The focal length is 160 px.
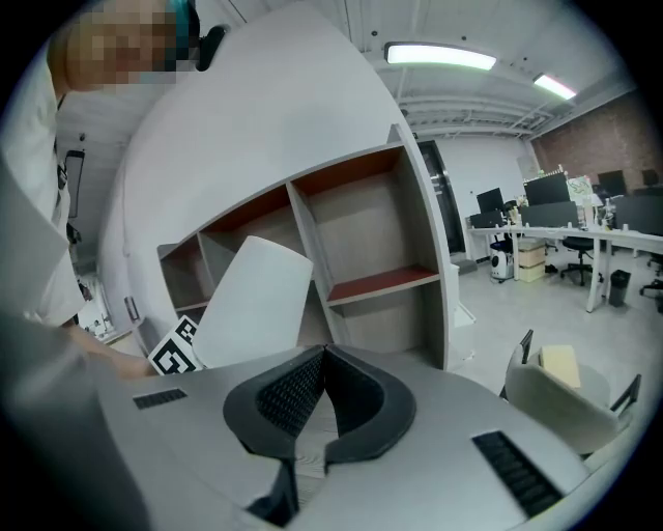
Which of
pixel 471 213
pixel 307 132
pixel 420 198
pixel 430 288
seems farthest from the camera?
pixel 471 213

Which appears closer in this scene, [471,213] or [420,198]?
[420,198]

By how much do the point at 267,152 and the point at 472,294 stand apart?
105.51 inches

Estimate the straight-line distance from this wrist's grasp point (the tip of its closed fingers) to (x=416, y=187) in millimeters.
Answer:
332

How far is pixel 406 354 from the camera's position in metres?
0.443

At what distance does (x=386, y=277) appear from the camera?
1.267 ft

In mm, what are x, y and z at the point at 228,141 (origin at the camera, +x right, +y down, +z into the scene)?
(-394, -476, 448)

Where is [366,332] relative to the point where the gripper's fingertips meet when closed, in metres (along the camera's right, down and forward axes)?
(0.123, 0.167, 0.374)

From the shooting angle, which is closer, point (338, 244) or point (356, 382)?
point (356, 382)

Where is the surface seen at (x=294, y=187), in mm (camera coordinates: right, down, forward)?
(-82, -178, 333)

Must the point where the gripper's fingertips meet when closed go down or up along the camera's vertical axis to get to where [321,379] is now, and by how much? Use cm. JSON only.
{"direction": "down", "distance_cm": 2.8}

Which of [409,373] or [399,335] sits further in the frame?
[399,335]

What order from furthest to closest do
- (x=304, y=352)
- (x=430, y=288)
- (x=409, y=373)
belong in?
(x=430, y=288)
(x=304, y=352)
(x=409, y=373)

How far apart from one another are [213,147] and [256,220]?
0.406 metres

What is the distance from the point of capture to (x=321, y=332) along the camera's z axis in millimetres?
502

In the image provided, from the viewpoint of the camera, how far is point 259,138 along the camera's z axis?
0.427 m

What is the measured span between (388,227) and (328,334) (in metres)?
0.385

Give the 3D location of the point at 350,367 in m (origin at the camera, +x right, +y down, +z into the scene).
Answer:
(0.011, 0.058, 0.079)

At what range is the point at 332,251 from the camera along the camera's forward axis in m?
0.455

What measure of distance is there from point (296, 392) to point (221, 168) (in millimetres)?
712

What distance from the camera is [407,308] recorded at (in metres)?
0.444

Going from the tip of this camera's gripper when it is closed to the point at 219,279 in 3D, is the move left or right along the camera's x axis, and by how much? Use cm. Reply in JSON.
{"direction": "left", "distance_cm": 33.2}

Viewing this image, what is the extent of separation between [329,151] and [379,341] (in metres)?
0.613

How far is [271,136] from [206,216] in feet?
1.275

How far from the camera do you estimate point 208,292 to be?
575 millimetres

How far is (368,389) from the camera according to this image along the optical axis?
0.065m

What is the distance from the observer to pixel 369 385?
0.065 meters
